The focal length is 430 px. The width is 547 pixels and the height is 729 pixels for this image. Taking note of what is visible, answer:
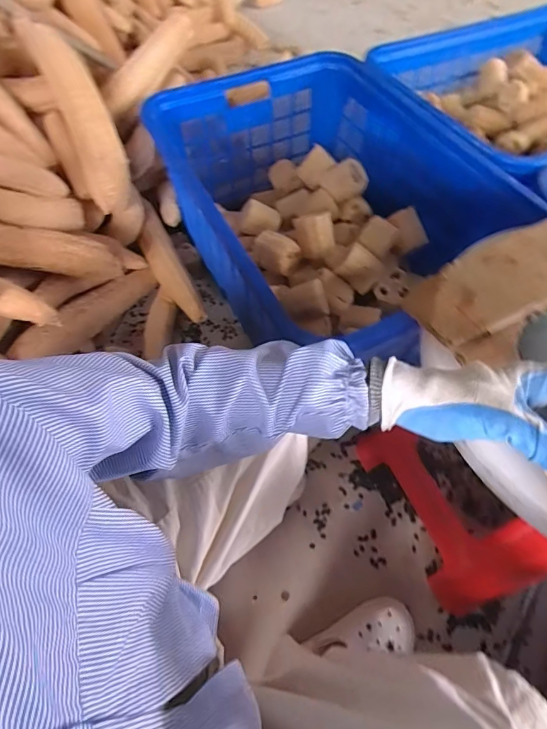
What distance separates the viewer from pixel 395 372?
358mm

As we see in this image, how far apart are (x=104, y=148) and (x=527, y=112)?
113.1cm

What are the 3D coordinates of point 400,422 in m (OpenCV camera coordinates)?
(0.106, 0.048, 0.368)

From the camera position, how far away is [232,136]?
1199 mm

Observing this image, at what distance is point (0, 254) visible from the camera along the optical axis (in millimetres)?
835

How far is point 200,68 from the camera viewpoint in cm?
185.5

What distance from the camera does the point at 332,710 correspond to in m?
0.388

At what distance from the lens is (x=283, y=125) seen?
121.1cm

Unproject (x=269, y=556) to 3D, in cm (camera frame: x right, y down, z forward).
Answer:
(-0.9, 37.4, 86.1)

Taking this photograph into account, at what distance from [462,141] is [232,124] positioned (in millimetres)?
598

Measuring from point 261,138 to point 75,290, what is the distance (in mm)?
676

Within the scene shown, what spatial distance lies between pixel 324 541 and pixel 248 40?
2093 mm

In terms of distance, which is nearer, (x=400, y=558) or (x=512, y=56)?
(x=400, y=558)

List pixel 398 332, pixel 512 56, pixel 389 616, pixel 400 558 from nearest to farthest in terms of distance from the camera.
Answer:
pixel 398 332
pixel 389 616
pixel 400 558
pixel 512 56

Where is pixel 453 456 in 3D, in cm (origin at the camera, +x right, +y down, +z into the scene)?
(39.5, 20.1, 97.7)

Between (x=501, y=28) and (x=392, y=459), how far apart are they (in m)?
1.354

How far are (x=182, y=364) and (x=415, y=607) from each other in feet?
2.392

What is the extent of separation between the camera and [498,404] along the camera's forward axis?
319 mm

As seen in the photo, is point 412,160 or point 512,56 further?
point 512,56

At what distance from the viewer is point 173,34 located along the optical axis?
103.9 cm

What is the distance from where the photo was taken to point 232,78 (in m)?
1.066

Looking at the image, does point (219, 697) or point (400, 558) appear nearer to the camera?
point (219, 697)

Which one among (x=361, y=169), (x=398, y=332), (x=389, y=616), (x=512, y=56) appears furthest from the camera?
(x=512, y=56)
